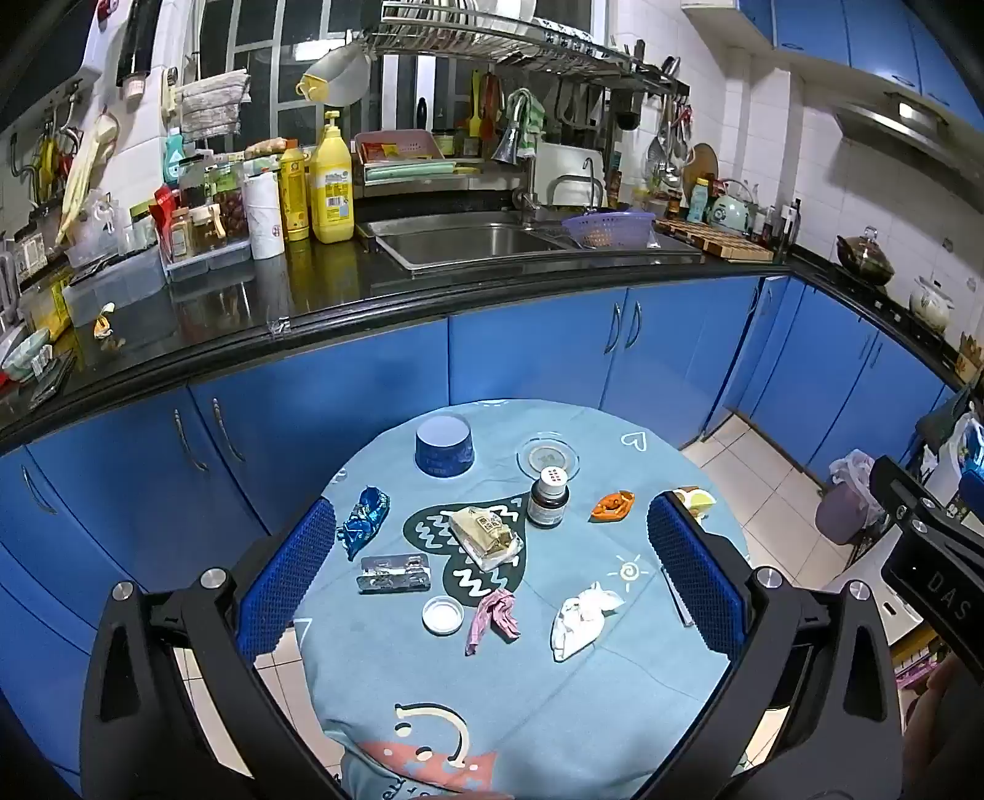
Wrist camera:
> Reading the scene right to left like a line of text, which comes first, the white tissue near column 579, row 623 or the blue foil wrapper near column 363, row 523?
the white tissue
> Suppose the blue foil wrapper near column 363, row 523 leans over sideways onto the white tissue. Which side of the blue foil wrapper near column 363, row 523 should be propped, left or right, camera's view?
right
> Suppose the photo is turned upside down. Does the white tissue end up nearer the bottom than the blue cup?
no
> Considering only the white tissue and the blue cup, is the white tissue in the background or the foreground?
the foreground
